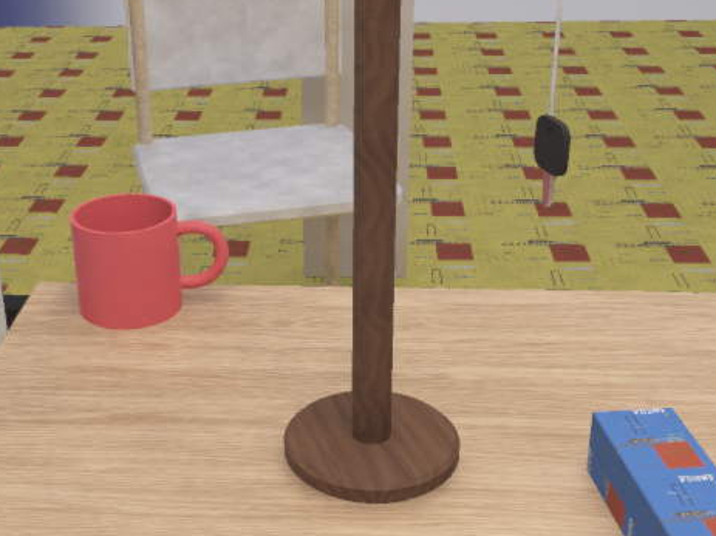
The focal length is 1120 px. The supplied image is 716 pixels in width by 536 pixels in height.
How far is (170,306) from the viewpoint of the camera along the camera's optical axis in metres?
0.820

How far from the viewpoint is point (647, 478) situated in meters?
0.589

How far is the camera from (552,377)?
75.5 cm

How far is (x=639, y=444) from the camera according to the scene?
61.7 cm

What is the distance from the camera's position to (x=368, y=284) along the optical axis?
612 mm

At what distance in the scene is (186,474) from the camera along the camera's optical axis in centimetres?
64.8

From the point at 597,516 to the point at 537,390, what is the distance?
0.130m

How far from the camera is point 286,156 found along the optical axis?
210.8 centimetres

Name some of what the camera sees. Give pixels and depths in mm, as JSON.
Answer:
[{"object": "mug", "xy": [135, 261], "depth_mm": 785}, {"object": "key", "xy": [551, 152], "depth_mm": 566}]

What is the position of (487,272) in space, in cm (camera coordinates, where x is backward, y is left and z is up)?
(-272.6, -30.7, -1.0)

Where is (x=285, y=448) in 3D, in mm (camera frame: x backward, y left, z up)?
(-658, 43, -106)

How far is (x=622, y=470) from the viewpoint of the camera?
60.5 cm
